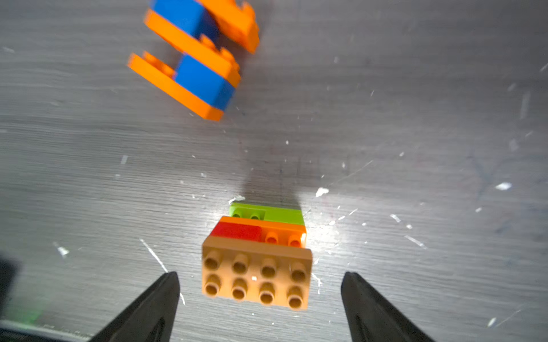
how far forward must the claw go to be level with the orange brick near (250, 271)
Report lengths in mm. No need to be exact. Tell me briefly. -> Close to 10 mm.
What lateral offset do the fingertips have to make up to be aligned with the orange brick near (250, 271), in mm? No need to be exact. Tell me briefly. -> 10 mm left, roughly.
